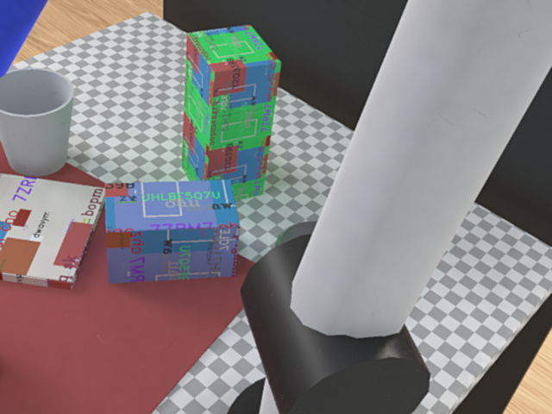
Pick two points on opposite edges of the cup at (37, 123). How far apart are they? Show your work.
True size: about 11.9 cm
Opposite edges: (37, 68), (37, 176)
Apparent size = 176 - 68 = 108 px
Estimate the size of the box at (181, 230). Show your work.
True size: about 12.3 cm
Opposite edges: (106, 233), (239, 228)
Apparent size = sqrt((239 - 106)^2 + (233 - 228)^2) = 133 px
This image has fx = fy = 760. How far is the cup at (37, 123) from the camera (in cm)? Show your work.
Depth = focal length * true size / apparent size = 760 * 11.9 / 108 = 83.7 cm
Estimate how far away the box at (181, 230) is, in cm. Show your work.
Depth = focal length * true size / apparent size = 760 * 12.3 / 133 = 70.3 cm
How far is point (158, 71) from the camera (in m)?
1.035
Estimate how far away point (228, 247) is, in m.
0.741
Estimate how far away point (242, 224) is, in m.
0.833
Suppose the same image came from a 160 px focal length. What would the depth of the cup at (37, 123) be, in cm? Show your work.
Depth = focal length * true size / apparent size = 160 * 11.9 / 108 = 17.6 cm
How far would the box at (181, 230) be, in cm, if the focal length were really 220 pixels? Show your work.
Depth = focal length * true size / apparent size = 220 * 12.3 / 133 = 20.3 cm
